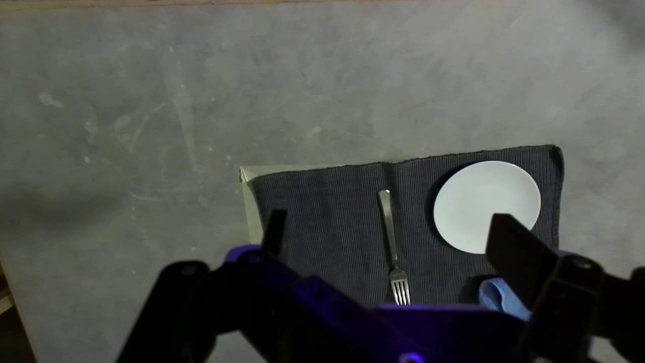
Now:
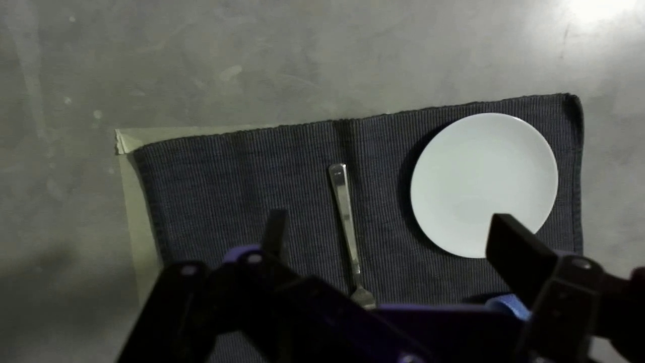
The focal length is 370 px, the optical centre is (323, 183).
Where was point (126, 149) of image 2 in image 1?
[246, 178]
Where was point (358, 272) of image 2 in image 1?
[395, 258]
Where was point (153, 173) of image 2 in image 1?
[263, 193]
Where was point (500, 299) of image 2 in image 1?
[492, 281]
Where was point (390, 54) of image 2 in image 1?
[423, 118]
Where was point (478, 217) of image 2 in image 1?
[481, 226]
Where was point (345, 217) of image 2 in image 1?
[388, 224]
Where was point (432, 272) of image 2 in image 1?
[446, 260]
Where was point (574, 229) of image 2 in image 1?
[552, 236]
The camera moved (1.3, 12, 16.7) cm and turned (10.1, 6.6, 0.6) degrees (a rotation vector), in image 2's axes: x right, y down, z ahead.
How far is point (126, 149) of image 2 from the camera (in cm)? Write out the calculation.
Match in image 1: (246, 178)
Lens distortion: small
With the camera's turn undone = (246, 178) rotated by (-10.1, -6.6, -0.6) degrees = (199, 246)
Disparity in y = 246 - 149 = 97 px
Pixels from centre = 246 - 183 = 63 px
Depth = (focal length * move down - pixels from centre * move ahead) / disparity = (370 * 12 - 63 * 16.7) / 97 = (4440 - 1052.1) / 97 = 3387.9 / 97 = 34.9 cm
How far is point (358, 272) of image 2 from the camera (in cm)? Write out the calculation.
Match in image 1: (395, 258)
Lens distortion: small
With the camera's turn undone = (395, 258) rotated by (-10.1, -6.6, -0.6) degrees = (355, 327)
Disparity in y = 327 - 272 = 55 px
Pixels from centre = 327 - 183 = 144 px
Depth = (focal length * move down - pixels from centre * move ahead) / disparity = (370 * 12 - 144 * 16.7) / 55 = (4440 - 2404.8) / 55 = 2035.2 / 55 = 37.0 cm
